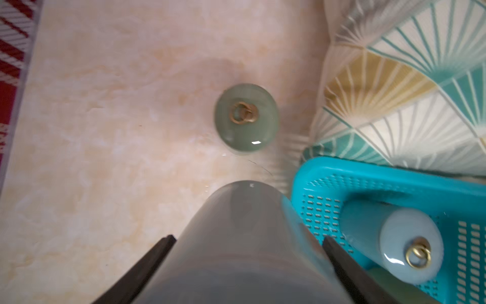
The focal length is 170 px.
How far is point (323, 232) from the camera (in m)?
0.281
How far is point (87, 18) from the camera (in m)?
0.286
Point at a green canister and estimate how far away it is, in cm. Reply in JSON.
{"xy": [247, 117], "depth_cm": 19.3}
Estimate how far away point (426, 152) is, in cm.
18.0
